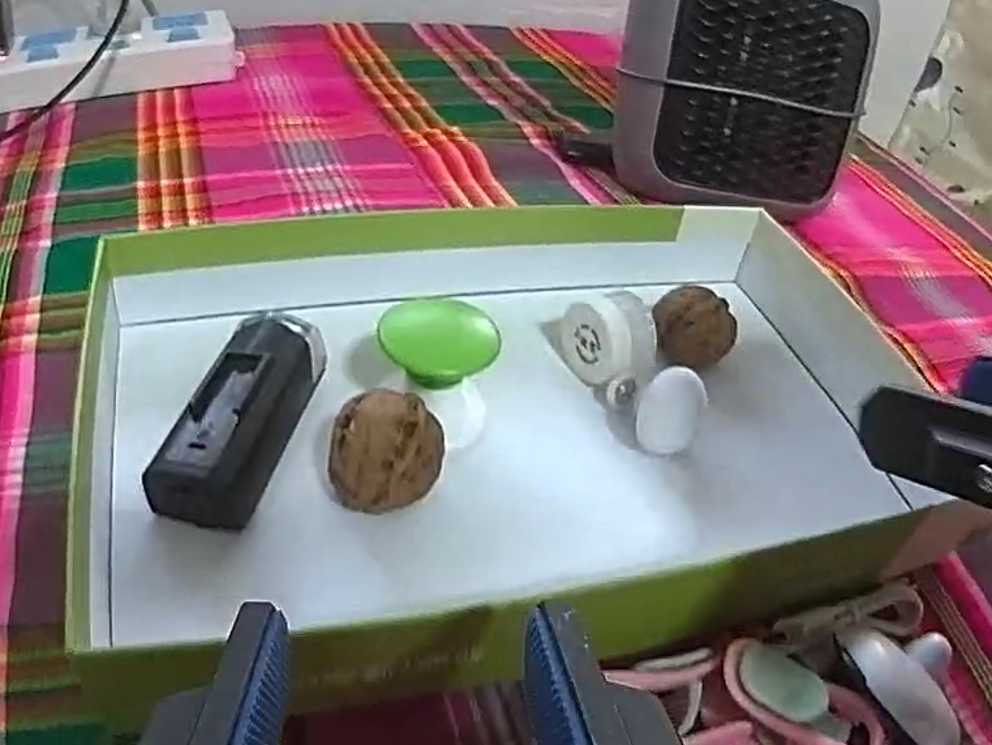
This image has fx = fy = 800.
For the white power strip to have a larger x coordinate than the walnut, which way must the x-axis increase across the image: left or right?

left

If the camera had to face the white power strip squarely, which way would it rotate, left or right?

left

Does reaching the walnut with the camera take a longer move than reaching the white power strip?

no

